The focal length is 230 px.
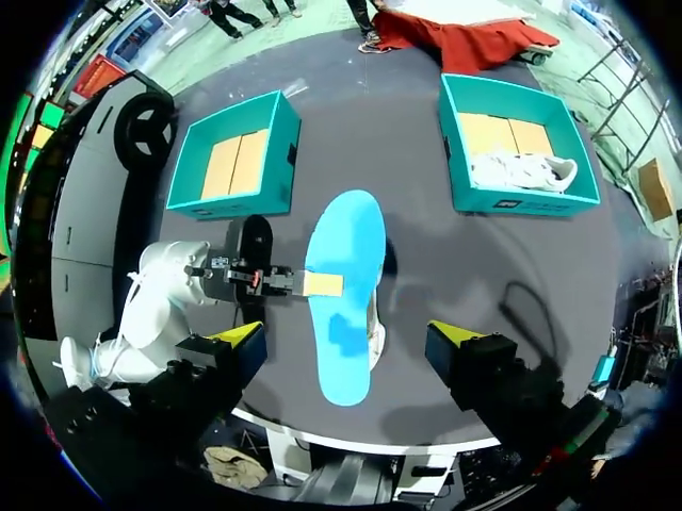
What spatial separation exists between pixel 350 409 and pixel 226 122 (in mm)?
888

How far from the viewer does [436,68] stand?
1335 mm

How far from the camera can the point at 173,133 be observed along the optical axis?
6.815 feet

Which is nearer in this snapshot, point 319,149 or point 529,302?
point 529,302

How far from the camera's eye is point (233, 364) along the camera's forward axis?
70 millimetres

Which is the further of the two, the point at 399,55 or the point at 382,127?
the point at 399,55

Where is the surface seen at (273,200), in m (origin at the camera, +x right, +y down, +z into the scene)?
(-0.163, -0.100, 0.482)

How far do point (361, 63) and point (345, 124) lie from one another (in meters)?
1.572

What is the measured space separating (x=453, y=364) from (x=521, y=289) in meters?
0.489

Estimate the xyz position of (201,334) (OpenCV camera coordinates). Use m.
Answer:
(-0.470, 0.293, 0.587)

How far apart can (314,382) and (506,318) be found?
484 mm

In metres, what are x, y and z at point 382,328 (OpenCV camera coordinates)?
(0.077, 0.179, 0.460)

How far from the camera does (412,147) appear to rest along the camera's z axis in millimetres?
505

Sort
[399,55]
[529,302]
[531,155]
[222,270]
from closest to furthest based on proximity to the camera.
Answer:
[222,270], [531,155], [529,302], [399,55]

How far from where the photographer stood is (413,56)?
1392 mm

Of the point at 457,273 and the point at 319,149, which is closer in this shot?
the point at 457,273

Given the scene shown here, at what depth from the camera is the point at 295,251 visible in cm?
54.0

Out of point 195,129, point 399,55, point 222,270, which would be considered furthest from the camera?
point 399,55

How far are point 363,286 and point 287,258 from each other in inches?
13.88

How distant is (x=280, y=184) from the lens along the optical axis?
50.6 centimetres

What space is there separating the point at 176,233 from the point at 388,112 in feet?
2.705

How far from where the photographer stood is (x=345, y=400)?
21.4 centimetres

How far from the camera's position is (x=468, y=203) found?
403 millimetres
